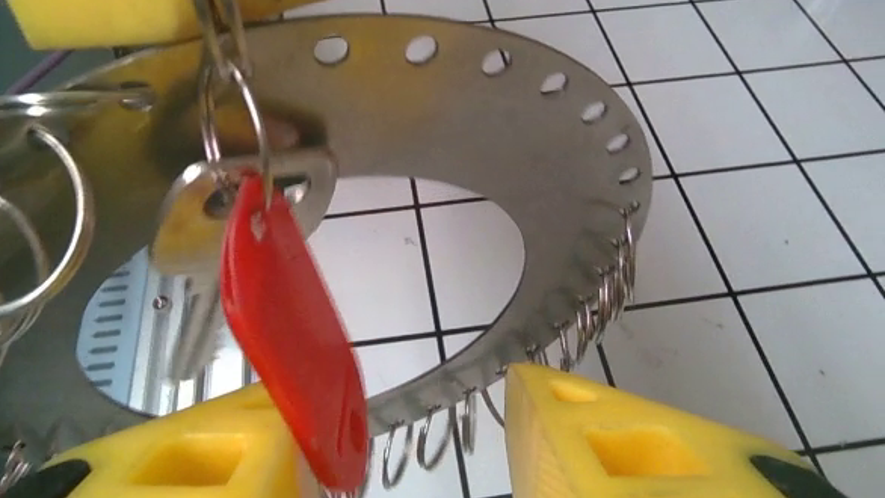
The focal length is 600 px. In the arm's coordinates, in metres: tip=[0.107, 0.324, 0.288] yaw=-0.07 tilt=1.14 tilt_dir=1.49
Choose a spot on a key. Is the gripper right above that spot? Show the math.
Key: pixel (289, 337)
Going straight down, the gripper lands: below the picture
Error right in the picture ≈ -0.015 m
Error up in the picture ≈ -0.003 m
Picture right, in the arm's axes = (cos(yaw), sin(yaw)) = (cos(-0.07), sin(-0.07)) = (0.998, -0.070)
Picture up, in the arm's axes = (-sin(yaw), cos(yaw)) = (0.070, 0.998)
Move = error right * picture right + error up * picture up = -0.015 * (0.998, -0.070) + (-0.003) * (0.070, 0.998) = (-0.015, -0.002) m
New position = tip + move = (0.107, 0.324) + (-0.015, -0.002) = (0.092, 0.322) m
Length of the move = sqrt((-0.015)^2 + (-0.002)^2) = 0.015 m
Lined up (within 0.02 m)? 0.015 < 0.02, so yes
